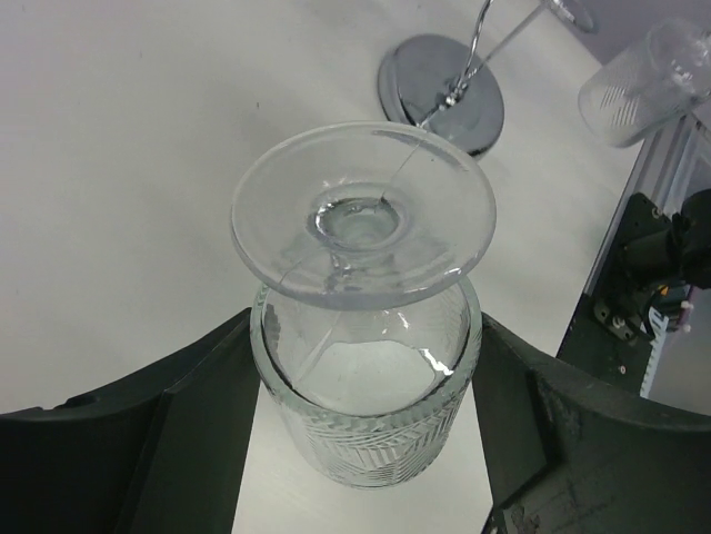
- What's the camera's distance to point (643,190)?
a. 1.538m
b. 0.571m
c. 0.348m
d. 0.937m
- b.
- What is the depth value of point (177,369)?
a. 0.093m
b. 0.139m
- a.
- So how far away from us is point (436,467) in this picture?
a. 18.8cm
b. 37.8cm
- b.
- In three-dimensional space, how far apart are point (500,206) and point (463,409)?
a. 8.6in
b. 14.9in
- a.
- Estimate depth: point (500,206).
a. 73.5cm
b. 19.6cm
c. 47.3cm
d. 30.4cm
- c.
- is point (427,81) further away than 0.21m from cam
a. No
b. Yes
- b.
